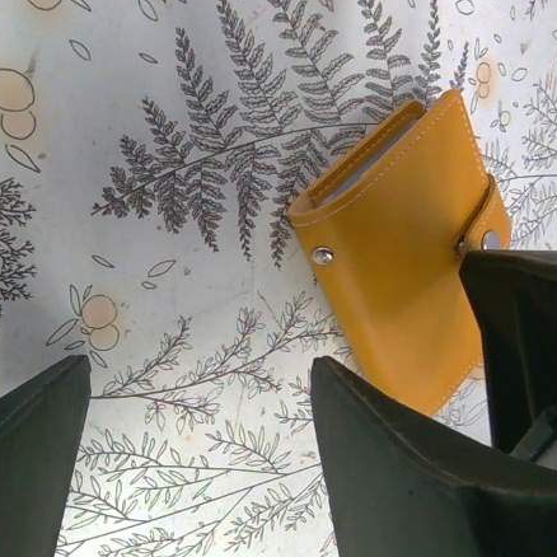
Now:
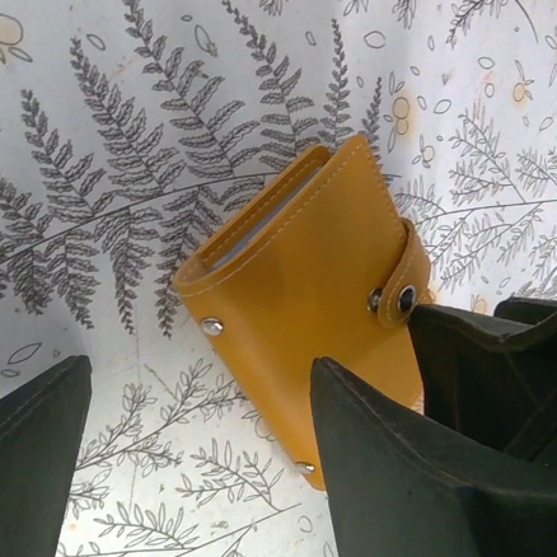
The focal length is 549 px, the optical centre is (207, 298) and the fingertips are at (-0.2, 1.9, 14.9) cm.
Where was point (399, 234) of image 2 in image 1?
[485, 186]
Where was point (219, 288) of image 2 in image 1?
[325, 222]
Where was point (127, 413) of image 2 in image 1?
[240, 336]
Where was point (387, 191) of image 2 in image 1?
[476, 145]
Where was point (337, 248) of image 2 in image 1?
[432, 192]
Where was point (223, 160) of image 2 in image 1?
[332, 107]
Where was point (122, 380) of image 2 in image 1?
[238, 304]
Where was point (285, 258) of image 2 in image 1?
[383, 200]
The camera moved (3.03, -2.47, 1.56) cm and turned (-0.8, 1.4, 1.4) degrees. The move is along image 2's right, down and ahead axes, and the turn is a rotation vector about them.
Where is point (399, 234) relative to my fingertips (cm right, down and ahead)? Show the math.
In image 1: (485, 186)
Lens distortion: small
With the camera's turn undone = (485, 186) rotated by (0.8, -1.4, -1.4) degrees = (466, 173)
Disparity in x = 466 − 399 = 67 px
Pixels from centre = 466 − 207 = 259 px
Depth = (focal length × move right − pixels from centre × move ahead) ÷ disparity = (549 × 3.03 − 259 × 1.56) ÷ 67 = (1663.47 − 404.04) ÷ 67 = 1259.43 ÷ 67 = 18.8 cm
Right of the camera = (x − centre x) × depth ÷ focal length = (399 − 207) × 18.8 ÷ 549 = 6.6 cm
Down from the camera = (y − centre y) × depth ÷ focal length = (234 − 298) × 18.8 ÷ 549 = -2.2 cm
Offset = (right, down, depth) − fingertips = (6.6, -2.2, 18.8) − (-0.2, 1.9, 14.9) = (6.8, -4.1, 3.9) cm
Between the fingers? no
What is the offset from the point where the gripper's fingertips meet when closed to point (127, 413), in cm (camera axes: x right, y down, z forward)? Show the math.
In image 1: (240, 336)
Lens distortion: small
With the camera's turn undone = (240, 336) rotated by (0.8, -1.4, -1.4) degrees = (227, 328)
Disparity in x = 227 − 127 = 100 px
Pixels from centre = 227 − 207 = 20 px
Depth = (focal length × move right − pixels from centre × move ahead) ÷ disparity = (549 × 3.03 − 20 × 1.56) ÷ 100 = (1663.47 − 31.2) ÷ 100 = 1632.27 ÷ 100 = 16.3 cm
Right of the camera = (x − centre x) × depth ÷ focal length = (127 − 207) × 16.3 ÷ 549 = -2.4 cm
Down from the camera = (y − centre y) × depth ÷ focal length = (413 − 298) × 16.3 ÷ 549 = 3.4 cm
Offset = (right, down, depth) − fingertips = (-2.4, 3.4, 16.3) − (-0.2, 1.9, 14.9) = (-2.2, 1.5, 1.4) cm
Between the fingers? no
